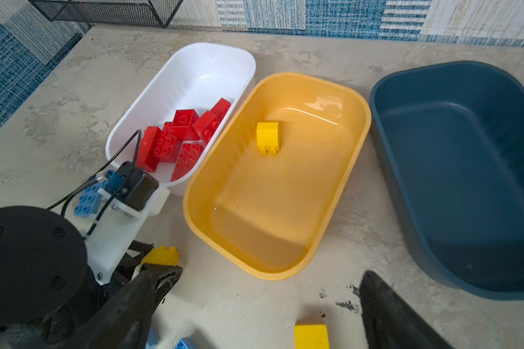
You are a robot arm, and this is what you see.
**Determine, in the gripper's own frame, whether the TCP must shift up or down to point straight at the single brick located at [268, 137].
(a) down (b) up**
a

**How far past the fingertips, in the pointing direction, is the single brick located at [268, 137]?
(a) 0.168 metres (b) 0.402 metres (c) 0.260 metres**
c

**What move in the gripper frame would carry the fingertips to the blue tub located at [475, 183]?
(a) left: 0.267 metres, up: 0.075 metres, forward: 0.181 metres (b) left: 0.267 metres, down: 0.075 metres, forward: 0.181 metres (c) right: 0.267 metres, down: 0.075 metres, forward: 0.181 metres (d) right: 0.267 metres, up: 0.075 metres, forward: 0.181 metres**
c

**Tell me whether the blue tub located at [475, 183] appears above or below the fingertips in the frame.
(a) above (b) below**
a

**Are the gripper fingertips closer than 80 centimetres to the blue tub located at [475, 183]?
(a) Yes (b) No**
a

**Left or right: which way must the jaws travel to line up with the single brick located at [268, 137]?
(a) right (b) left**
a

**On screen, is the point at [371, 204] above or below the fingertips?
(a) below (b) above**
b

